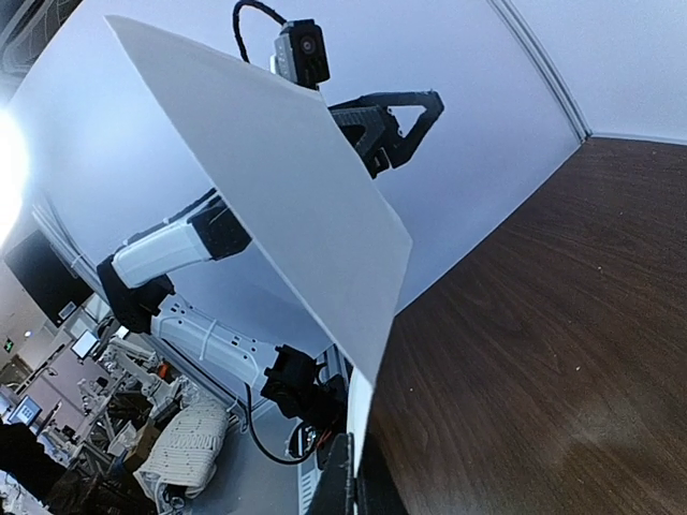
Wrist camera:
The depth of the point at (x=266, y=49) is 0.573 m.
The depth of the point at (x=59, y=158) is 0.560 m.
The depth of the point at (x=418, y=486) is 0.361 m.
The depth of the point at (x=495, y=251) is 0.612 m.
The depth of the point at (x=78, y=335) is 3.365 m.
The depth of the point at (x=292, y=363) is 0.518 m.
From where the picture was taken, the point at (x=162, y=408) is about 1.174 m away.
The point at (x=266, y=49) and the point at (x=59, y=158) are 0.473 m apart.
